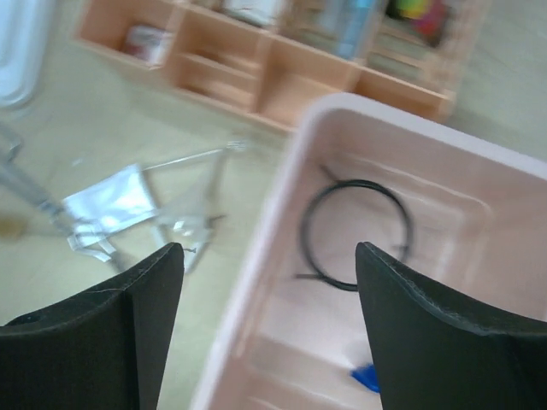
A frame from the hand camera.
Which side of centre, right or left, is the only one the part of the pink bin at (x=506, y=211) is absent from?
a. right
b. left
b

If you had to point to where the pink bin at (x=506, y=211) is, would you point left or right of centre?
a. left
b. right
b

